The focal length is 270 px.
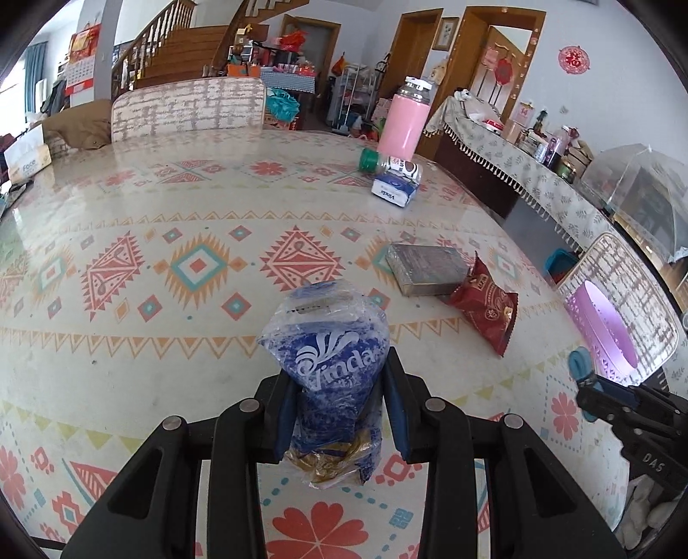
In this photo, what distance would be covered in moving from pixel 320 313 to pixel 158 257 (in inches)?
7.28

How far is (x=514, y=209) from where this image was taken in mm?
1545

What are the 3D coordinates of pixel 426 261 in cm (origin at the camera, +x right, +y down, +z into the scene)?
(8.1, -2.4, 24.8)

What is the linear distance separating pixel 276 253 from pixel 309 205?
99 mm

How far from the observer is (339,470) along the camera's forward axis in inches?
3.65

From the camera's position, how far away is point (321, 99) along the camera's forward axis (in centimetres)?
356.9

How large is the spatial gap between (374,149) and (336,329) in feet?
1.821

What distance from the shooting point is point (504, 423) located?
0.062m

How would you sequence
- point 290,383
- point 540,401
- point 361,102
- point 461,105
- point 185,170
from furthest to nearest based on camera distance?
point 361,102
point 461,105
point 185,170
point 540,401
point 290,383

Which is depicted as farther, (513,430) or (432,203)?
(432,203)

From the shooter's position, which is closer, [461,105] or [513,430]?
[513,430]

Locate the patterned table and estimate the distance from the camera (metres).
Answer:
[129,301], 0.160 metres

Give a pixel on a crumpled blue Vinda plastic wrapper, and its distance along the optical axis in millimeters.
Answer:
(333, 357), 97 millimeters

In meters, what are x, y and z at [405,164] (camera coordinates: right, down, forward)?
(0.104, -0.201, 0.396)

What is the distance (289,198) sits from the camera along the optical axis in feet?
1.010

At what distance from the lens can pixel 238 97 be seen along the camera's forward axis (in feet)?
1.584

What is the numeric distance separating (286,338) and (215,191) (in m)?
0.268

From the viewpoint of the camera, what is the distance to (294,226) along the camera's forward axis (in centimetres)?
26.9

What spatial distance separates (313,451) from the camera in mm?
95
